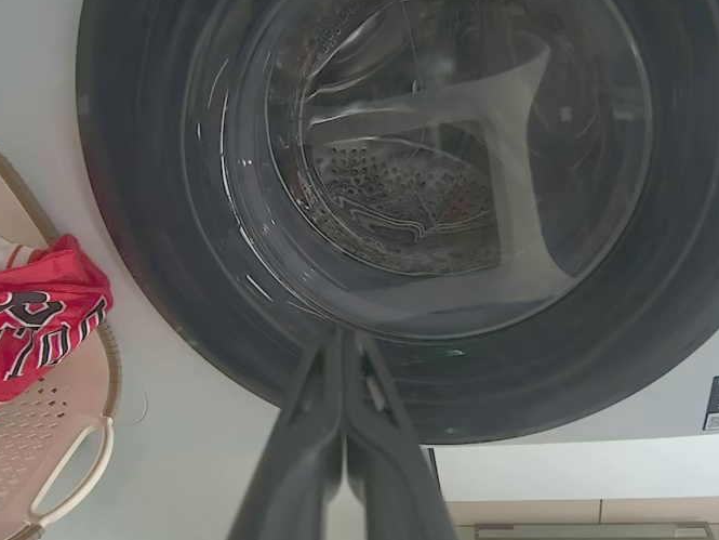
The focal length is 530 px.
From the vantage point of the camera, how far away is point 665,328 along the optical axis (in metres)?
0.336

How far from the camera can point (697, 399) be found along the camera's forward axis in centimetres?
38.7

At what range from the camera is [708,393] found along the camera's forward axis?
384 millimetres

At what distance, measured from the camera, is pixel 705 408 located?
39.1cm

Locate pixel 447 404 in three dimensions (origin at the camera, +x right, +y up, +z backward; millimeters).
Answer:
(63, -96, -382)

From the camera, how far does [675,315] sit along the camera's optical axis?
331 mm

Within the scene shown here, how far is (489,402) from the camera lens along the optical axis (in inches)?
14.75

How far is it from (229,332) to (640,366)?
28.0 centimetres

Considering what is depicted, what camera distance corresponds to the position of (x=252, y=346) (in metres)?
0.394

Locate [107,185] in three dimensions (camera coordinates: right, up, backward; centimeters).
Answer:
(-16.2, 5.4, -33.0)

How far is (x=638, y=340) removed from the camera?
34.4 centimetres

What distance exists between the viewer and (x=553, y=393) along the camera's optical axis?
14.39 inches

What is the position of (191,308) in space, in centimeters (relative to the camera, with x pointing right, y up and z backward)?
(-12.0, -2.9, -37.6)
